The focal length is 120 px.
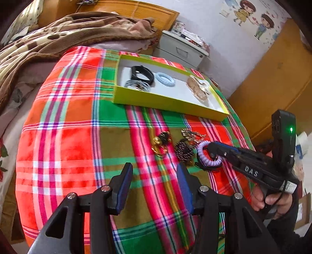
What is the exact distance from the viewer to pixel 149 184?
0.446 feet

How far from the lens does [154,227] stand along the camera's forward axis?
0.10 m

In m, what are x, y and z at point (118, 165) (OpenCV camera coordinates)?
(-0.043, 0.037, 0.134)

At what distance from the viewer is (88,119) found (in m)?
0.15

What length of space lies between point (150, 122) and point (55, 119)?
0.15m

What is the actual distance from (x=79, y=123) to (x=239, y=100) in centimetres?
145.8

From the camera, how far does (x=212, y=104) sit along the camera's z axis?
321 mm

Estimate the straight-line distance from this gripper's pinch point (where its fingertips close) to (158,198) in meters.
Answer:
0.04

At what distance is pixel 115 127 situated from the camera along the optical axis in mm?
158

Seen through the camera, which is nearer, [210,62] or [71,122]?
[71,122]

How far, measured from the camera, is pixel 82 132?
13.4 centimetres

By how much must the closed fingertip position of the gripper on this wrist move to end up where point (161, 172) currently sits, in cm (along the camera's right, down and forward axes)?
(1.0, 1.5, 2.0)

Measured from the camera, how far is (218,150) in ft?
0.59

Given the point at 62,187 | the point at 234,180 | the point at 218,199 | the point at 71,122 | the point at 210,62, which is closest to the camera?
the point at 218,199

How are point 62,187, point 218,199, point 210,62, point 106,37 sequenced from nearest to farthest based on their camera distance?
point 218,199
point 62,187
point 106,37
point 210,62

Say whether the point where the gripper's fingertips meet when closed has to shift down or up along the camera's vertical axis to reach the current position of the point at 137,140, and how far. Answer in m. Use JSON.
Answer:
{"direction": "up", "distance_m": 0.027}

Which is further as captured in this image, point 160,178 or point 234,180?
point 234,180

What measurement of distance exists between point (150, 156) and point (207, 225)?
12.0cm

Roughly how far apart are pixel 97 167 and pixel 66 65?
248mm

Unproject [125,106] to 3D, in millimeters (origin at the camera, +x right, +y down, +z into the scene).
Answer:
(-47, -46, 191)

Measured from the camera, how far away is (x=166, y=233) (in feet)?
0.34

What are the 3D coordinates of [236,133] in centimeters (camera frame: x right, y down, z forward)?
(24.5, -0.4, 29.9)

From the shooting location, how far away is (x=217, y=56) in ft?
3.32

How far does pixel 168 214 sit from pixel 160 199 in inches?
0.87

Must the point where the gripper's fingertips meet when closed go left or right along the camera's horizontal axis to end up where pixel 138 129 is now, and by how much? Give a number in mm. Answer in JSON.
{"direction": "left", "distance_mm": 22}

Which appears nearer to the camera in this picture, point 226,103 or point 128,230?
point 128,230

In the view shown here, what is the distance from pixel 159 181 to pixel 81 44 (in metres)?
0.52
